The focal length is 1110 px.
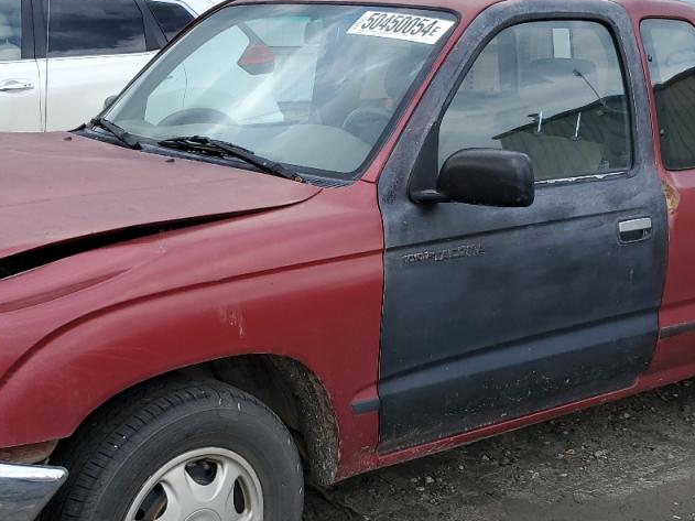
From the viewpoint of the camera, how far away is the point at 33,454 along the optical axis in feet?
8.58

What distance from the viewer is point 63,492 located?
2.70 metres

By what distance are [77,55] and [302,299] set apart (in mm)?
5555

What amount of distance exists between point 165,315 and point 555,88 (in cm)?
180

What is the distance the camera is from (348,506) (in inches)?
159

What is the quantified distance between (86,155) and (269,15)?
1.01 meters

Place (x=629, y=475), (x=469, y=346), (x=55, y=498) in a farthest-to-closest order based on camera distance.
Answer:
(x=629, y=475) > (x=469, y=346) > (x=55, y=498)

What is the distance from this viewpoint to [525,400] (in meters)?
3.78

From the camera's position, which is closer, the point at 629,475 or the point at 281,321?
the point at 281,321

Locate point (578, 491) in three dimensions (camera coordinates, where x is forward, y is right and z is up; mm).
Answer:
(4251, 891, -893)

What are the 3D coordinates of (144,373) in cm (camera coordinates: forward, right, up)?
(274, -50, -28)

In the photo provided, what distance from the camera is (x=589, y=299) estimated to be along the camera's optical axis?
152 inches

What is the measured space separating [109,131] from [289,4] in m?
0.82

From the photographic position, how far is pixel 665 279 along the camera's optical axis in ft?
13.5

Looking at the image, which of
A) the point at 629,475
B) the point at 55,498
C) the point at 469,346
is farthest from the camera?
the point at 629,475

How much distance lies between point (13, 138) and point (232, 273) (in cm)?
142

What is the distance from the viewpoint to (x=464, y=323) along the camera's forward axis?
3481 millimetres

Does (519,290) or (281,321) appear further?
(519,290)

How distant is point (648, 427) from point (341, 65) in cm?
236

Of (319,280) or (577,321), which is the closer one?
(319,280)

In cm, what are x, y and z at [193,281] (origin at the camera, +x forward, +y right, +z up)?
(284, -40, -5)

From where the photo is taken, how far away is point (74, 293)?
2.66 meters

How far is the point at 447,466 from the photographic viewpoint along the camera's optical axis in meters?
4.43
